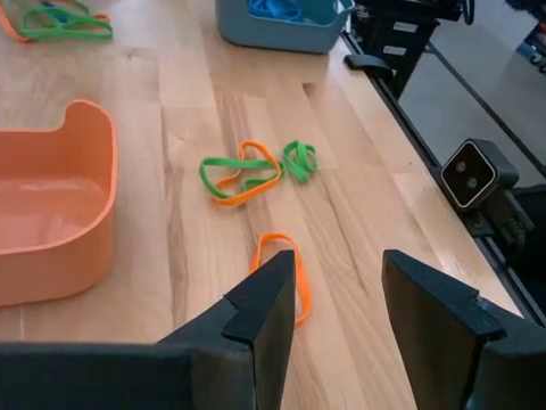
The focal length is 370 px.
To close up the space between the gripper and the orange basket near (27, 178), which way should the gripper move sideways?

left

Which direction, right or left, would a robot push the teal basket near (308, 35) to get it to the orange basket near (27, 178)?

left

For reaching the orange basket near (27, 178), does the teal basket near (308, 35) go up or down in the picture?

down

Is the orange basket near (27, 178) closer to the camera than the teal basket near (308, 35)? Answer closer if so, farther if not.

closer

